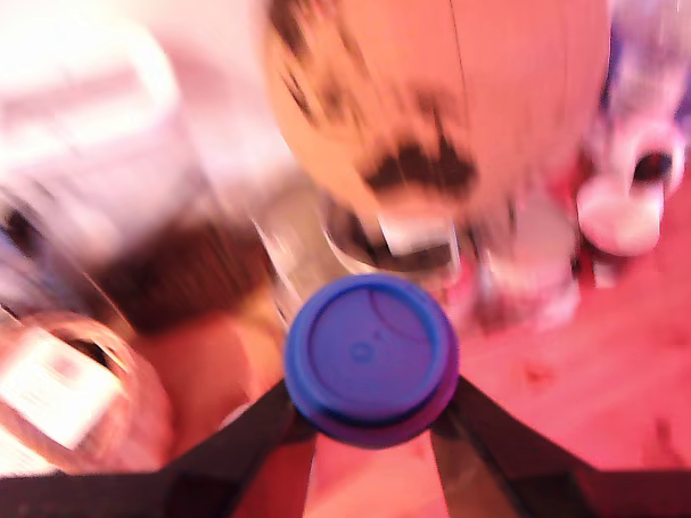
**The point at (216,303) further away than the point at (345,508)?**
Yep.

**Would you say the point at (211,97) sits under 100 cm away from the camera?**
Yep.

**The blue capsule at (371,359) closer than 21 cm to the lens?**
Yep.

**Need depth of the point at (14,437) from the camera. Answer in centimeters.**
Around 42.4 cm.

**what is distance of the point at (553,373) to the camera
Answer in centimeters.**
Approximately 54.6 cm.

**I want to know how far the point at (668,231) is from the camera. Answer in centimeters.**
64.0 cm, roughly.

